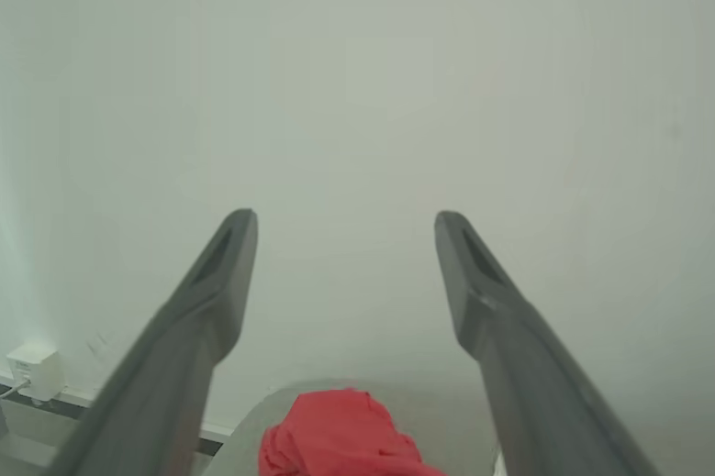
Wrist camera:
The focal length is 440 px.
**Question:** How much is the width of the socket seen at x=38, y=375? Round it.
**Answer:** Maybe 9 centimeters.

